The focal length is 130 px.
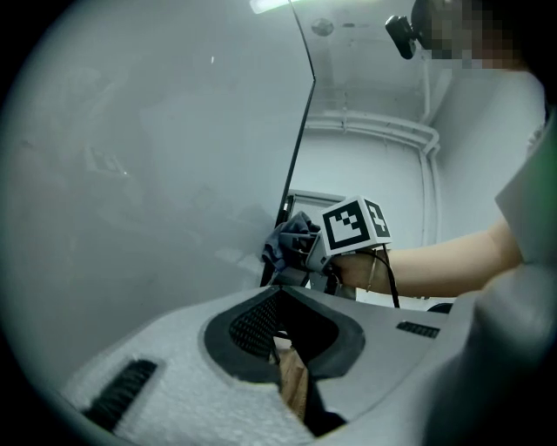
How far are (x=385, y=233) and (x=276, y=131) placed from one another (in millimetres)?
257

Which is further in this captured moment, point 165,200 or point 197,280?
point 197,280

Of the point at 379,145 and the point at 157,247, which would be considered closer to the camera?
the point at 157,247

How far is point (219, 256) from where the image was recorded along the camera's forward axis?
0.164m

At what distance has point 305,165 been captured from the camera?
6.082 ft

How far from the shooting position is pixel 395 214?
132.5cm

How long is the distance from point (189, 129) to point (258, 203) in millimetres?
153

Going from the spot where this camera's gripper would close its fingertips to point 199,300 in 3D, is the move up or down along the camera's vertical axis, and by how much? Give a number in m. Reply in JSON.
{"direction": "down", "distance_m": 0.044}

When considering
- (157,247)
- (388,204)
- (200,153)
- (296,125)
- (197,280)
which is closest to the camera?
(157,247)

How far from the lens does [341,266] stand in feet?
0.600

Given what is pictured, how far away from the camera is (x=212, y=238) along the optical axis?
0.487 feet

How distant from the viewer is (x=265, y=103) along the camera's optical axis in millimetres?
176

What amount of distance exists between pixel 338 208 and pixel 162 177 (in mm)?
198

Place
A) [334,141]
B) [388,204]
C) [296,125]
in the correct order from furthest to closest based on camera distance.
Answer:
1. [334,141]
2. [388,204]
3. [296,125]

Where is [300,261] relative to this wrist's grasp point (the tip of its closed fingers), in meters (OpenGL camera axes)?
(0.033, -0.019, -0.135)

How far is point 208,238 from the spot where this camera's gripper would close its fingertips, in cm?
10.3

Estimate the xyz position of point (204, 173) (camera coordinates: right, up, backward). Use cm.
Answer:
(-7.8, 5.3, -12.1)

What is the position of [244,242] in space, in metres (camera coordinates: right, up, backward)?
(-0.057, -0.030, -0.212)

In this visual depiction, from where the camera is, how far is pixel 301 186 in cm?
182.5

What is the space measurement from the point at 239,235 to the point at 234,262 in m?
0.043

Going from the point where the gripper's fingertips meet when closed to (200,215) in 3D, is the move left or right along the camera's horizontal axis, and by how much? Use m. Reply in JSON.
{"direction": "left", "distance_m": 0.092}

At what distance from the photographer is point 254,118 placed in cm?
16.6

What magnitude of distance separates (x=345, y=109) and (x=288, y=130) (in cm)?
181.6

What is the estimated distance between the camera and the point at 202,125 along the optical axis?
0.102m

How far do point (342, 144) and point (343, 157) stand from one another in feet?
0.805

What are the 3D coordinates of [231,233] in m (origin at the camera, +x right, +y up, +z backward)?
(-0.067, -0.012, -0.177)

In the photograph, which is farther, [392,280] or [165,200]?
[392,280]
